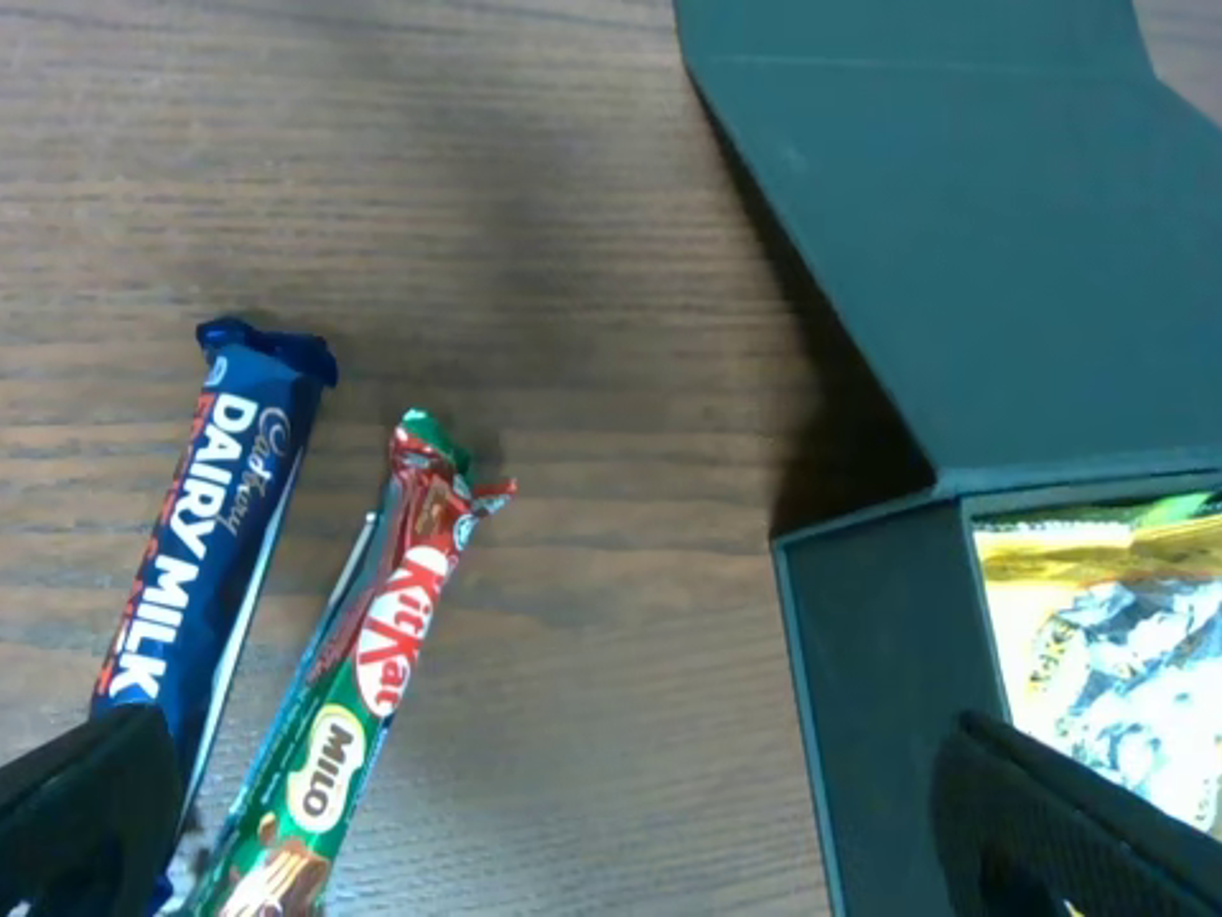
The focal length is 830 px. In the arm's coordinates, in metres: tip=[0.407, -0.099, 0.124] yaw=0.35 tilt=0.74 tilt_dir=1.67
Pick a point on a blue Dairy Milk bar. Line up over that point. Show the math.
Blue Dairy Milk bar: at (210, 548)
Going straight down, the gripper lands at: (430, 706)
Gap right in the image ≈ -0.057 m
Gap up in the image ≈ 0.037 m
Image right, in the arm's axes = (cos(yaw), sin(yaw)) = (cos(0.35), sin(0.35)) = (0.939, 0.343)
Image up, in the arm's axes = (-sin(yaw), cos(yaw)) = (-0.343, 0.939)
Move = gap right × image right + gap up × image up = -0.057 × (0.939, 0.343) + 0.037 × (-0.343, 0.939) = (-0.066, 0.015) m
Target = tip + move = (0.407, -0.099) + (-0.066, 0.015) = (0.341, -0.084) m
Length of the move = √((-0.066)² + 0.015²) = 0.068 m
Lined up to begin with (within 0.02 m)? 0.068 ≥ 0.02, so no
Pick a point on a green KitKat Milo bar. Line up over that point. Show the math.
Green KitKat Milo bar: at (375, 676)
Going straight down, the gripper lands at: (430, 706)
Gap right in the image ≈ -0.016 m
Gap up in the image ≈ 0.008 m
Image right, in the arm's axes = (cos(yaw), sin(yaw)) = (cos(0.35), sin(0.35)) = (0.939, 0.343)
Image up, in the arm's axes = (-sin(yaw), cos(yaw)) = (-0.343, 0.939)
Move = gap right × image right + gap up × image up = -0.016 × (0.939, 0.343) + 0.008 × (-0.343, 0.939) = (-0.018, 0.002) m
Target = tip + move = (0.407, -0.099) + (-0.018, 0.002) = (0.389, -0.097) m
Length of the move = √((-0.018)² + 0.002²) = 0.018 m
Lined up to begin with (within 0.02 m)? 0.018 < 0.02, so yes
